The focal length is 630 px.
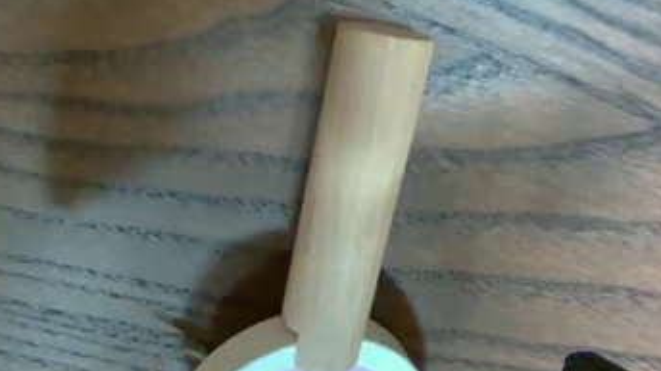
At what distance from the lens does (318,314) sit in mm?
109

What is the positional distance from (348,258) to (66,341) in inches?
2.77

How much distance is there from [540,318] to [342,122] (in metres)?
0.07

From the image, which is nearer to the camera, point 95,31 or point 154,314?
point 95,31

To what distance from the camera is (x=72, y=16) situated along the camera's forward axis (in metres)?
0.10

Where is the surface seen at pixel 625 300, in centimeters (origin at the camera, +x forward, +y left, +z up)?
(13.5, -5.9, -2.3)

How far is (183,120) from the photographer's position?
113mm

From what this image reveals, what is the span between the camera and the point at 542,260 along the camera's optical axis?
0.430 ft

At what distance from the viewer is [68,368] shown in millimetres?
136

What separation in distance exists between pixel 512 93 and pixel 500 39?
1.0 centimetres

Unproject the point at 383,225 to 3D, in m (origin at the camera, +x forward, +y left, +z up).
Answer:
(0.109, -0.009, -0.007)

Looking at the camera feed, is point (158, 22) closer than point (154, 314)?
Yes

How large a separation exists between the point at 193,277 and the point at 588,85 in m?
0.08

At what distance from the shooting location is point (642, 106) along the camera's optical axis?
11.9 centimetres

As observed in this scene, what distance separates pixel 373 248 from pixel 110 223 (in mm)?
53

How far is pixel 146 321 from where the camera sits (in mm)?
132

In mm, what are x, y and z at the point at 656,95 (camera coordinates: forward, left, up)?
(118, -58, 16)

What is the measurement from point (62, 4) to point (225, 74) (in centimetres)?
3.1

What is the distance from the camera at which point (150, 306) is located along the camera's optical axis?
0.13 metres

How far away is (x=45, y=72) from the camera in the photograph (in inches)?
4.21
